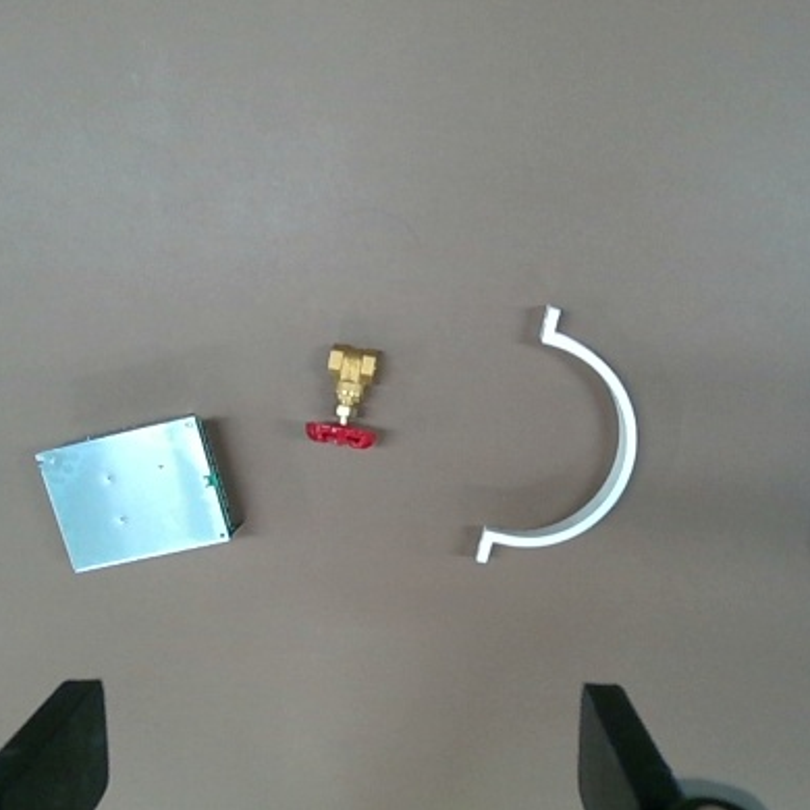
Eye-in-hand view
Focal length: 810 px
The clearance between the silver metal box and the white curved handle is 7 inches.
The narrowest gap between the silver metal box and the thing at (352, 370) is 4 inches.
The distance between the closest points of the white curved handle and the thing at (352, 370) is 4 inches.
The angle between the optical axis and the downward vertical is 10 deg.
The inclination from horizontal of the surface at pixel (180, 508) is 1 deg.
